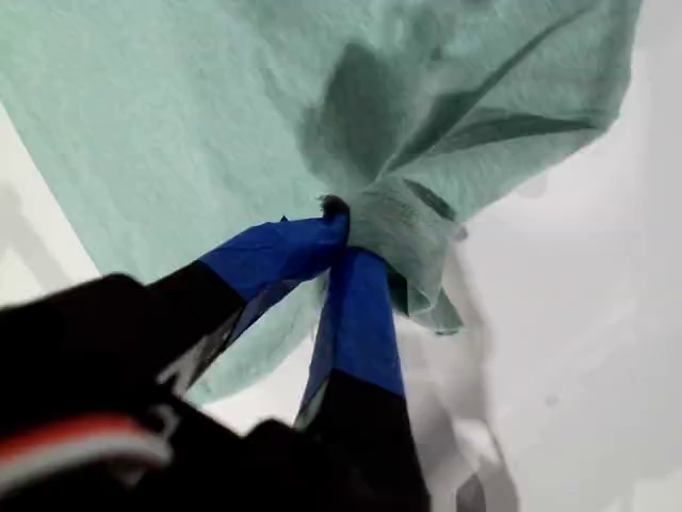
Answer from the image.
Please estimate how far pixel (670, 115) lies from pixel (524, 456). Report lengths in inches. Reply in plain English.
I get 7.7 in.
How much farther from the viewer is pixel (96, 202) than pixel (582, 462), in inches? Reply in plain English.
By about 1.7 in.
What depth does the camera see pixel (670, 115) at, in inches? Reply in plain English.
The camera is 8.5 in from pixel (670, 115).
camera to pixel (537, 253) distance pls
Report lengths in inches. Reply in plain English.
I'd estimate 10.0 in.
depth of pixel (505, 426) relative to pixel (558, 173), how much more
Report lengths in inches. Reply in plain English.
About 2.5 in.
Work out how far pixel (524, 456) is from the camera's viewpoint. Report lengths in inches. Reply in plain English.
Somewhere near 11.9 in.
Kindly provide the distance between pixel (558, 173) and pixel (96, 202). Report lengths in inches. Reply in plain English.
Looks like 10.7 in.
